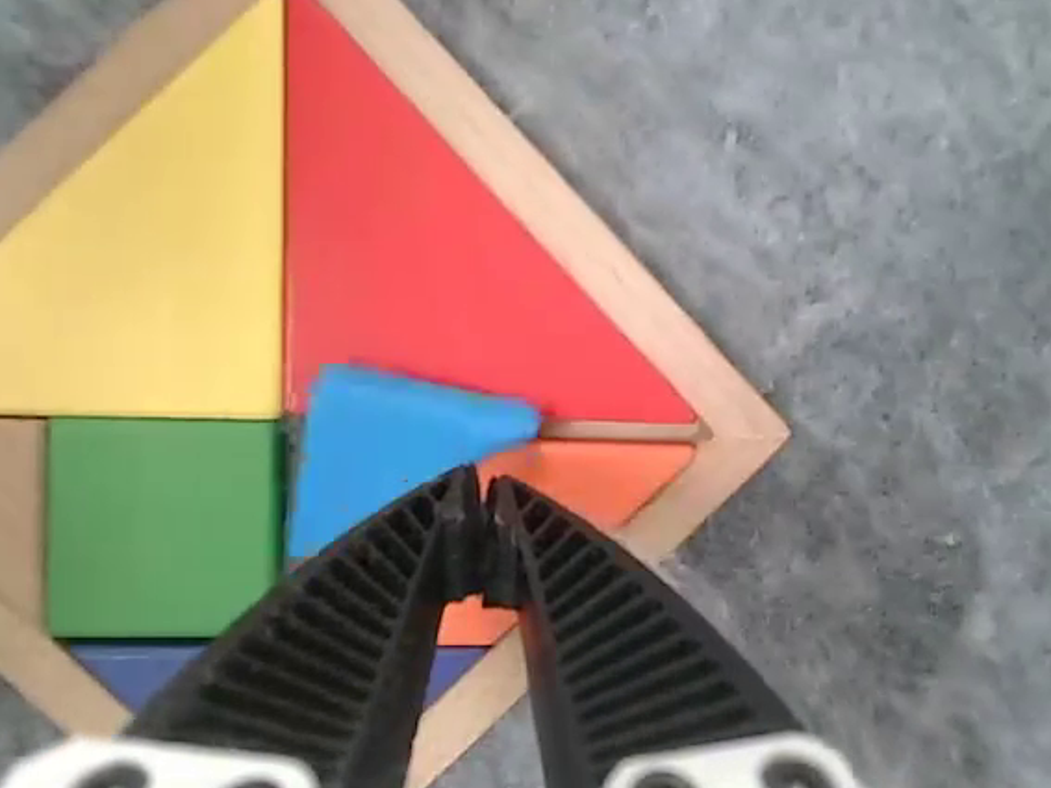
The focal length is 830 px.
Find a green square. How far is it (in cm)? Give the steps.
Position in the image: (160, 523)
Edge pixels: (45, 528), (280, 528)
Apparent size = 280 − 45 = 235 px
Actual size ≈ 3.6 cm
Depth = focal length × actual size / apparent size = 830 × 3.6 / 235 = 12.7 cm
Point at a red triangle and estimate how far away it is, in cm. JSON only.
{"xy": [417, 271], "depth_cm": 13.9}
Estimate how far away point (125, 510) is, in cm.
13.5
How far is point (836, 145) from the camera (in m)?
0.151
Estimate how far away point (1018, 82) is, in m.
0.154
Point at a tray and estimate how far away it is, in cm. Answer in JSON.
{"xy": [545, 232], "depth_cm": 14.1}
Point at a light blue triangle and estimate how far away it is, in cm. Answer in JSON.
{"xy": [367, 455], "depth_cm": 13.8}
